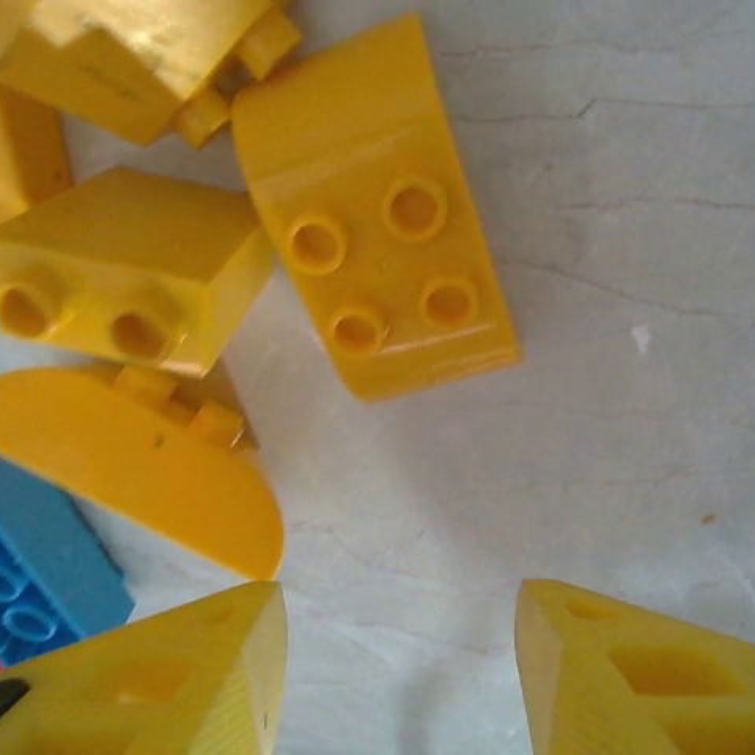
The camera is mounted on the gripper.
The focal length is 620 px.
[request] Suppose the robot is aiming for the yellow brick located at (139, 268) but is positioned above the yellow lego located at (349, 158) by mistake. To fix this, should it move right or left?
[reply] left
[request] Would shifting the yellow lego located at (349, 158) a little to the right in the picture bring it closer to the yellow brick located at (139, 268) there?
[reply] no
